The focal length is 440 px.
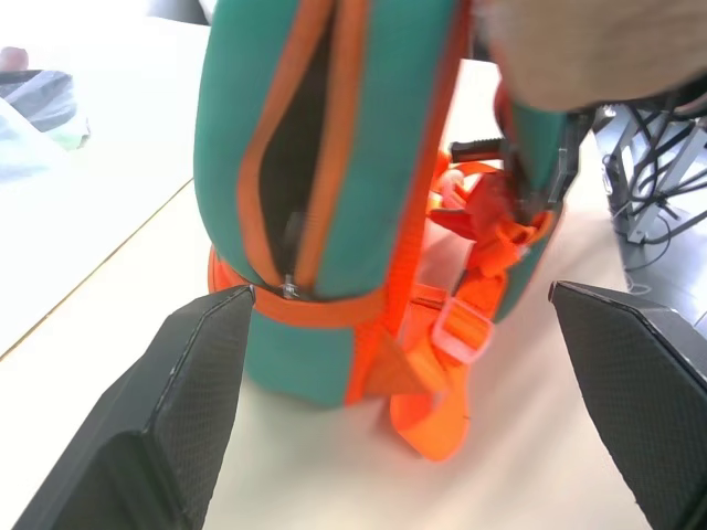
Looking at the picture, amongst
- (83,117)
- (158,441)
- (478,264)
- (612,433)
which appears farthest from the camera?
(83,117)

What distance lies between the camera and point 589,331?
3.47 inches

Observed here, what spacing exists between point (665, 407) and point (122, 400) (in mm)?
80

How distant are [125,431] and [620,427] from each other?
0.080 metres

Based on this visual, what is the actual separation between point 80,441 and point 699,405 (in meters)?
0.084

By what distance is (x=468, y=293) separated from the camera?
22.6cm

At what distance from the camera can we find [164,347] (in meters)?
0.069

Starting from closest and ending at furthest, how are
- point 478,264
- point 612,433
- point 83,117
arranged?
point 612,433 → point 478,264 → point 83,117

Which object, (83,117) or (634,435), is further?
(83,117)

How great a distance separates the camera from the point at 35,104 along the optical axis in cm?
45.9

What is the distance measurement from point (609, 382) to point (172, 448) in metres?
0.076

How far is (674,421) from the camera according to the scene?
0.209ft

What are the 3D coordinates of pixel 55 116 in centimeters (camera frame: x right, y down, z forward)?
(-31.7, -16.0, 45.8)

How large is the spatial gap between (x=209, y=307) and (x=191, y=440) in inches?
0.92

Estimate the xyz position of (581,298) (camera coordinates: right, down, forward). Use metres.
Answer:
(0.048, 0.007, 0.091)

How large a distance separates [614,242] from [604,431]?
1.231 feet

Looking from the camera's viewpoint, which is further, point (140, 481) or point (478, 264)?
point (478, 264)

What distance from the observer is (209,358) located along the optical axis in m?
0.074

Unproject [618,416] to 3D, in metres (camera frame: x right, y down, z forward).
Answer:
(0.047, 0.027, 0.077)

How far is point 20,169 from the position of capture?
39.8 centimetres

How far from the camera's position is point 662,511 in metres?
0.066

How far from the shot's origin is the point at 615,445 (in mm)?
78

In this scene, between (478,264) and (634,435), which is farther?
(478,264)
